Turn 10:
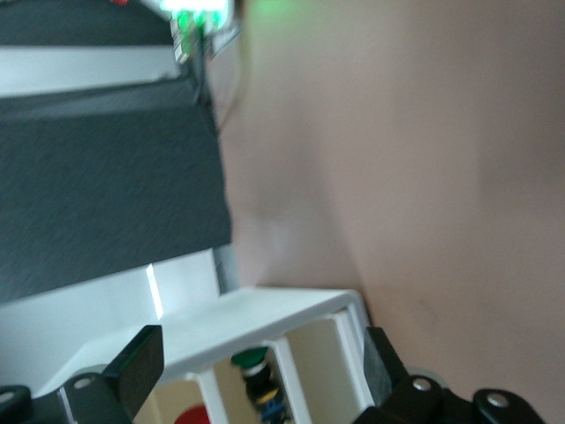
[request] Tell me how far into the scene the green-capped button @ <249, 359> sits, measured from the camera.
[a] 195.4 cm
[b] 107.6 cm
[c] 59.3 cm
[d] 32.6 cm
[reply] d
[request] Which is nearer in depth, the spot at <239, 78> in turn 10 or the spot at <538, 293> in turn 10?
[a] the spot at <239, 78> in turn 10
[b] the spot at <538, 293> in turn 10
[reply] b
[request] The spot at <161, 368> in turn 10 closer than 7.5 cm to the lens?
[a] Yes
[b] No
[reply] b
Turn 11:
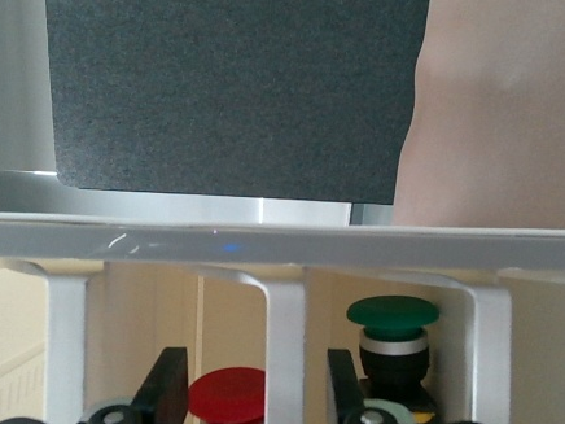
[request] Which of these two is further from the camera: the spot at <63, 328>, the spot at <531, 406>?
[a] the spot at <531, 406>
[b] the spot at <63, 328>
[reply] a
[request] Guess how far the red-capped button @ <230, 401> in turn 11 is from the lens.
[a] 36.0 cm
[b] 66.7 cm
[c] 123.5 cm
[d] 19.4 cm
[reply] d
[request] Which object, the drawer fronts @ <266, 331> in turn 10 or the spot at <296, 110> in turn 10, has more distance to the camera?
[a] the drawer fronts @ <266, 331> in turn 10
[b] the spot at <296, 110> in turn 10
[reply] b
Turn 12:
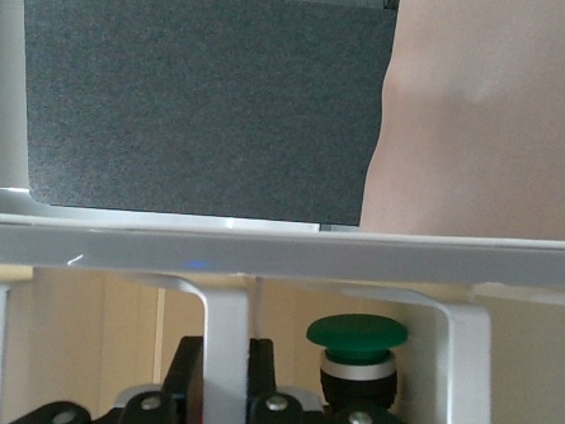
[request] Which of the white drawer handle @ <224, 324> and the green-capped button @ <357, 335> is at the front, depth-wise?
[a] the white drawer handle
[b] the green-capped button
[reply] a
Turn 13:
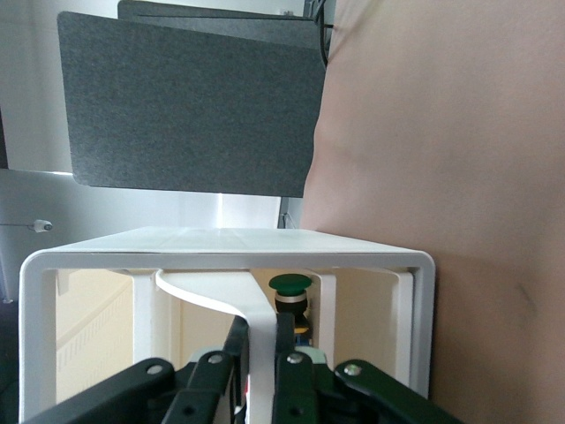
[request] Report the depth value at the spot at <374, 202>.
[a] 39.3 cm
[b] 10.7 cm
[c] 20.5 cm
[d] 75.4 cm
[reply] a
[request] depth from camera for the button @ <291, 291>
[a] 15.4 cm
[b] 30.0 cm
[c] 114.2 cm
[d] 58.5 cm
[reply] b
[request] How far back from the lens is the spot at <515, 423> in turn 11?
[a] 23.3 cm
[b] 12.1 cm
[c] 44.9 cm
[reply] a
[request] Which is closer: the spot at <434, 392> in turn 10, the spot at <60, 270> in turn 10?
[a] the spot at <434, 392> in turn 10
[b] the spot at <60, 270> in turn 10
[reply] a
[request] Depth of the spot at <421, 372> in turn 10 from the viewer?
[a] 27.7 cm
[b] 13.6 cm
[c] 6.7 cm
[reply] a
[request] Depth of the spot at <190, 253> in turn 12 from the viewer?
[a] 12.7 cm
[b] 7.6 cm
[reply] a
